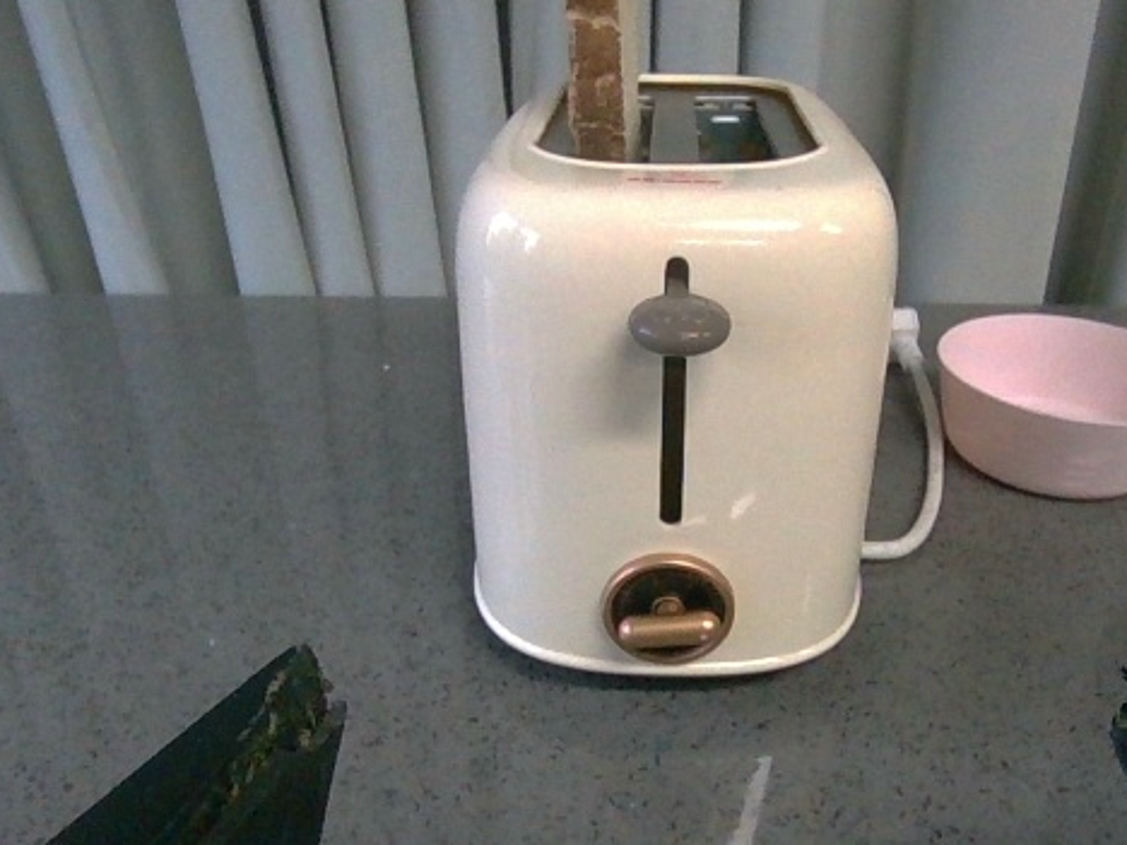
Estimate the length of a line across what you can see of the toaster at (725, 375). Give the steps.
Actual span: about 12.1 cm
Edge pixels: (463, 375), (884, 375)
Apparent span = 884 - 463 = 421 px
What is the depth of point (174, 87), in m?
0.603
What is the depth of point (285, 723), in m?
0.086
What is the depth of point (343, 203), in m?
0.609
